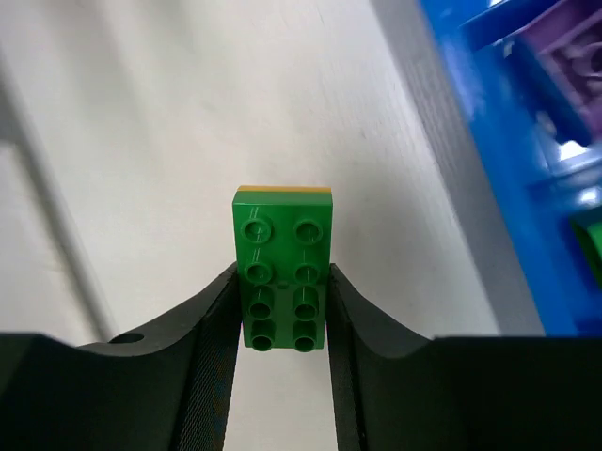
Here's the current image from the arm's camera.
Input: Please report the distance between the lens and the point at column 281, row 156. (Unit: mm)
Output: 256
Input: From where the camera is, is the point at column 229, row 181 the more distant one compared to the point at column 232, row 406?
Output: no
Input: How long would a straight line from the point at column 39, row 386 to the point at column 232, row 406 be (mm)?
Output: 326
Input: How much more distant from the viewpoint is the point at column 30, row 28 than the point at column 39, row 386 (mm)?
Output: 287
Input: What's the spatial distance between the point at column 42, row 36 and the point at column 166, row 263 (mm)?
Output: 227
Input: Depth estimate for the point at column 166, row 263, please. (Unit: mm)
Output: 319
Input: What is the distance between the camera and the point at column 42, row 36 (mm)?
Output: 319
